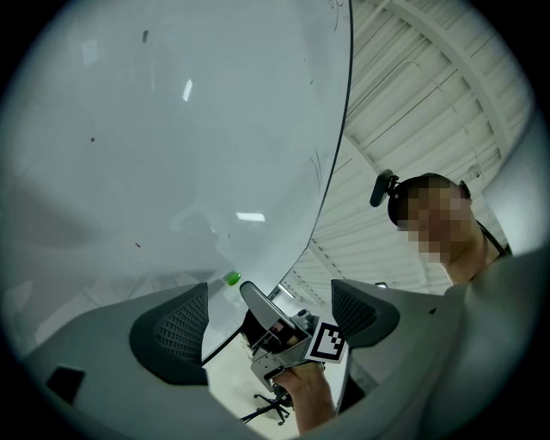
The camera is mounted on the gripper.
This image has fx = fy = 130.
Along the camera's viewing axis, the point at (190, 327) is 7.3 centimetres out.
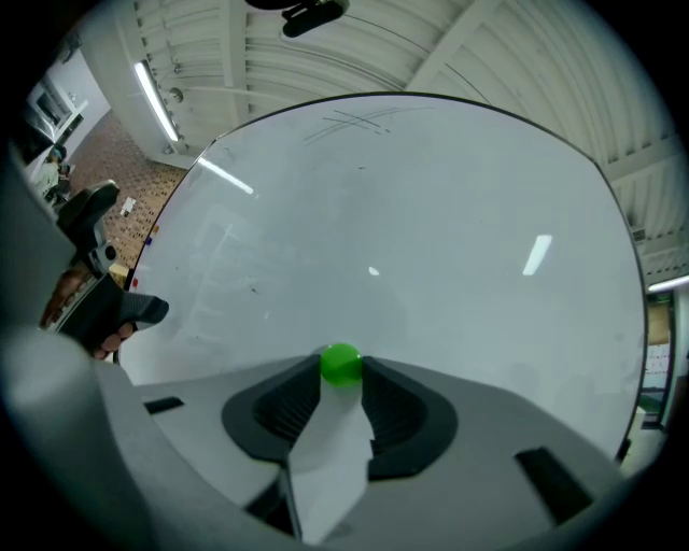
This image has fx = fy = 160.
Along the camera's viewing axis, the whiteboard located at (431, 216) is 11.9 centimetres out.
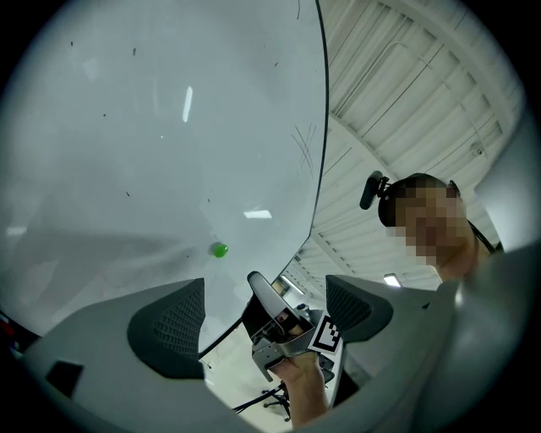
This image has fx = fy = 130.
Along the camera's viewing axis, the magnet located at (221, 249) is 22.5 centimetres out.
